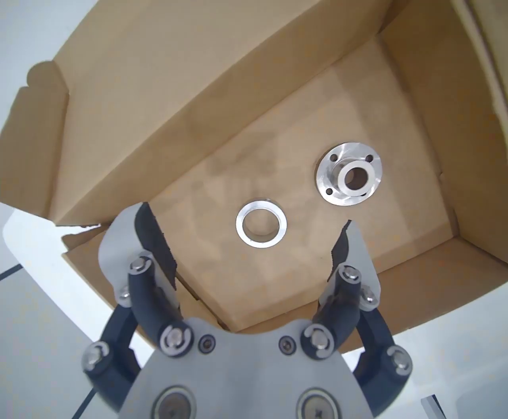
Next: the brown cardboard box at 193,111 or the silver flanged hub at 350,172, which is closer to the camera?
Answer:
the brown cardboard box
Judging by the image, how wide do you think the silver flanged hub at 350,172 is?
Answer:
approximately 5.8 centimeters
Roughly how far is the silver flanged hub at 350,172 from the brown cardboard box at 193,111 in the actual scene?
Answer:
approximately 13.5 centimeters
